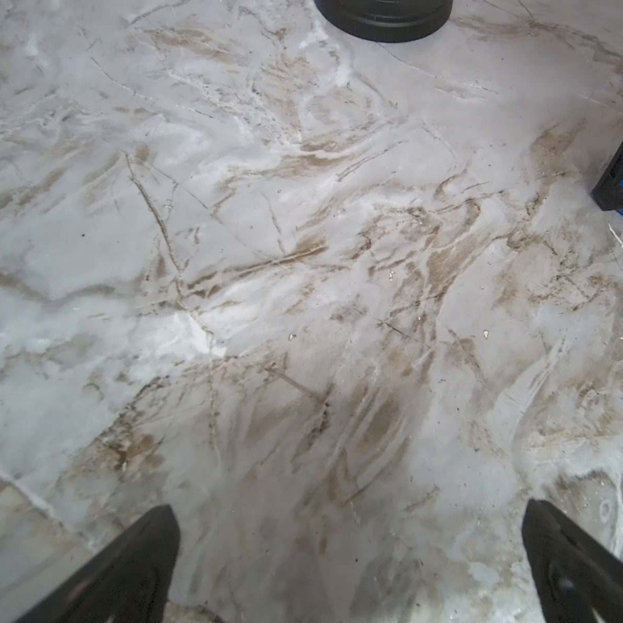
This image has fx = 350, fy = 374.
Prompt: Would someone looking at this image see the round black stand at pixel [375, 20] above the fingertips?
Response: yes

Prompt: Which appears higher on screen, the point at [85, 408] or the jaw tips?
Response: the point at [85, 408]

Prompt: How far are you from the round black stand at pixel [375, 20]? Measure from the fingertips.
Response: 12.4 inches

